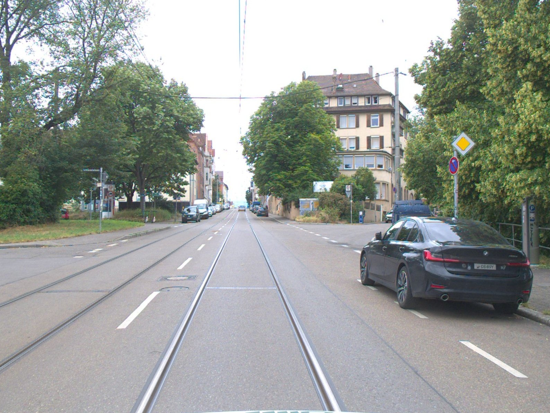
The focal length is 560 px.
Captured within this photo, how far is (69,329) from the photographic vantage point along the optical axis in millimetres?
7097

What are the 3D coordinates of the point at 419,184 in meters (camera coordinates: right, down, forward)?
(7.95, -1.13, 31.20)

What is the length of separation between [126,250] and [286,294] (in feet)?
36.9

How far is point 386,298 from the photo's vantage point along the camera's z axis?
9863mm

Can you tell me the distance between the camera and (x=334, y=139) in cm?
7212

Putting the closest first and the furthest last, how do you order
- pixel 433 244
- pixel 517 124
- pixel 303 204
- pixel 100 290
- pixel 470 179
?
pixel 433 244 < pixel 100 290 < pixel 517 124 < pixel 470 179 < pixel 303 204

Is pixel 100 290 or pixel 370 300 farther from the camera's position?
pixel 100 290

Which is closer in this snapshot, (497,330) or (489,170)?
(497,330)

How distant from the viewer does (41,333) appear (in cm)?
688

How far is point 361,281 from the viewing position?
40.5 ft

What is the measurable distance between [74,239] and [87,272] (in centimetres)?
1245

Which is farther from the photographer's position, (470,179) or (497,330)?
(470,179)

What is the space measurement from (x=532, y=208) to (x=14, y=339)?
12.2 m

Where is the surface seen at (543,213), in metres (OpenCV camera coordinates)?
(6.94, 0.16, 14.68)

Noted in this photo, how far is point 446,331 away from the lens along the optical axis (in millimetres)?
7488

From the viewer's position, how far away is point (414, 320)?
796 cm

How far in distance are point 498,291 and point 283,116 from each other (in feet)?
223

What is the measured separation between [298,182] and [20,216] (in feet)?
142

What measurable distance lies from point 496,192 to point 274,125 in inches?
2304

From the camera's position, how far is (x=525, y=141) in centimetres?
1349

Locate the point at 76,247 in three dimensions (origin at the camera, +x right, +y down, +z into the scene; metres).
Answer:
(-7.76, 1.52, 21.77)

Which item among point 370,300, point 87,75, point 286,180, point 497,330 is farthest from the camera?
point 286,180

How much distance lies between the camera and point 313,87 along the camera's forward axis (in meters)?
73.8
